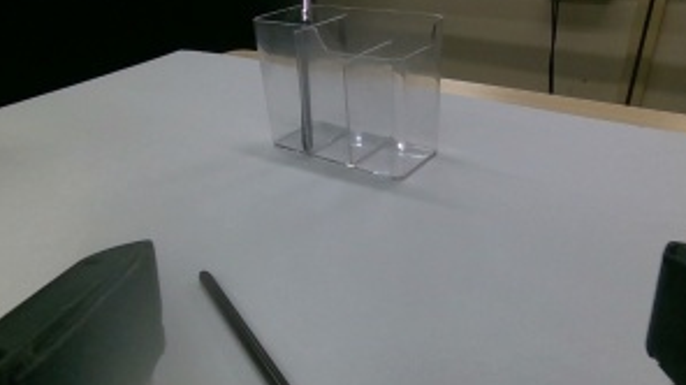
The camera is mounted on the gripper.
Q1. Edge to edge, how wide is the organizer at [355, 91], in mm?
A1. 136mm

